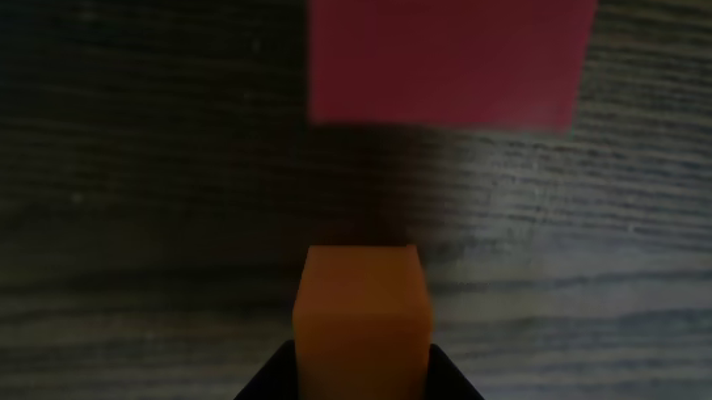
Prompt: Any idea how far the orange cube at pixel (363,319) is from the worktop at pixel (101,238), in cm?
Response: approximately 7.0cm

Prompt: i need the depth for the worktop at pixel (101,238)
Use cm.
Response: approximately 10.3cm

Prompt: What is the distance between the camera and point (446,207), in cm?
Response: approximately 10.0cm

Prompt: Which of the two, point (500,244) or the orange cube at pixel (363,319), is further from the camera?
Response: point (500,244)

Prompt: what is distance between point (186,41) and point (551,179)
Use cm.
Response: approximately 8.5cm

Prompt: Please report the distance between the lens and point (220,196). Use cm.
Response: approximately 9.9cm

